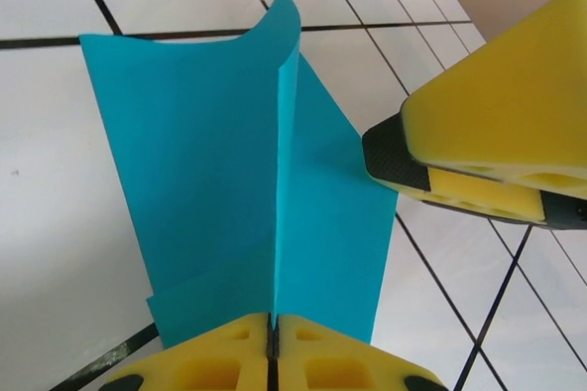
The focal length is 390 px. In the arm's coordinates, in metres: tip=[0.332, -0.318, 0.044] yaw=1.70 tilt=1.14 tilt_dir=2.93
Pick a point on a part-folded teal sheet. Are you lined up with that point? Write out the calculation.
Part-folded teal sheet: pixel (260, 214)
Spot straight below the gripper: (204, 354)
Gap right in the picture: about 0.015 m
Gap up in the picture: about 0.049 m
Picture right, in the arm's axes = (cos(yaw), sin(yaw)) = (cos(1.70), sin(1.70)) = (-0.129, 0.992)
Picture up, in the arm's axes = (-sin(yaw), cos(yaw)) = (-0.992, -0.129)
Move = gap right * picture right + gap up * picture up = 0.015 * (-0.129, 0.992) + 0.049 * (-0.992, -0.129) = (-0.051, 0.009) m
Target = tip + move = (0.332, -0.318) + (-0.051, 0.009) = (0.281, -0.309) m
Distance to move = sqrt((-0.051)^2 + 0.009^2) = 0.052 m
Lined up (within 0.02 m)? 0.052 >= 0.02, so no
